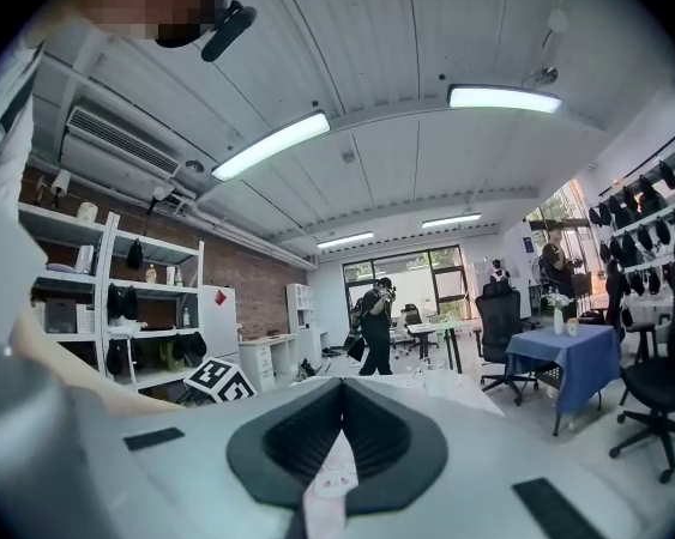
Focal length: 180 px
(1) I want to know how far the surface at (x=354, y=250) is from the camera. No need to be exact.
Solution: 5.1 m
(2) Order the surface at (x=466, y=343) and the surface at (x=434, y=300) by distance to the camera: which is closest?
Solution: the surface at (x=466, y=343)
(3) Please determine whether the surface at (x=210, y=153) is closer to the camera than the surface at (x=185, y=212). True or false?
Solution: true
